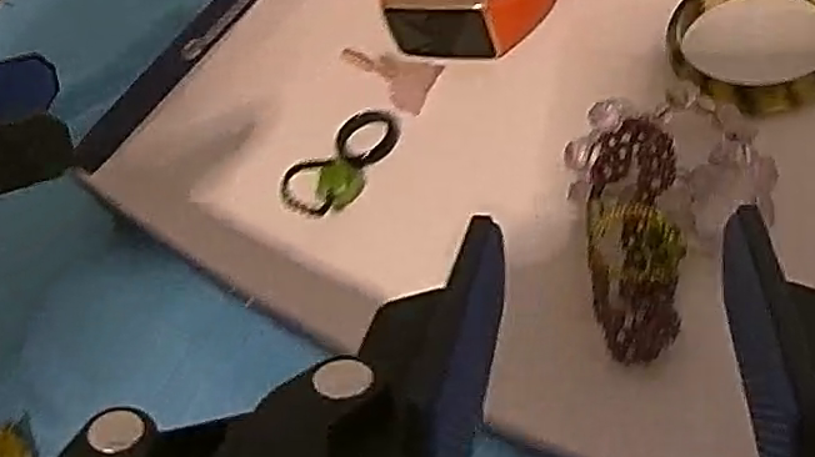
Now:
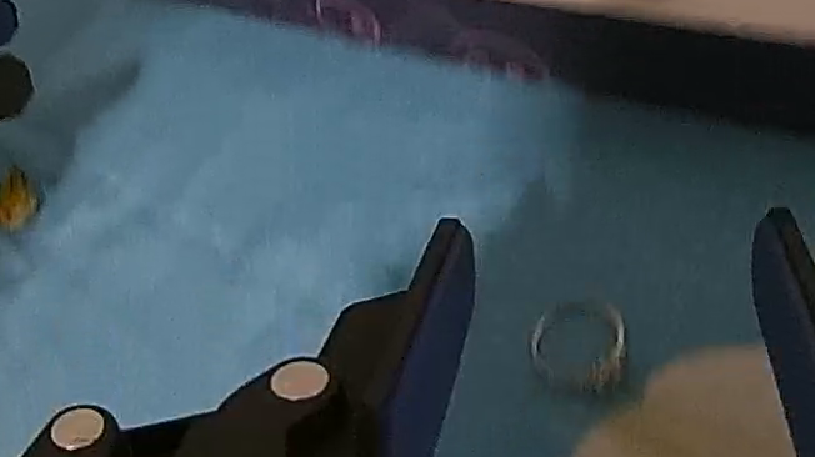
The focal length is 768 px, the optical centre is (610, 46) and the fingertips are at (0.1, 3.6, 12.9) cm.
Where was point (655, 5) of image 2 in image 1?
[651, 384]
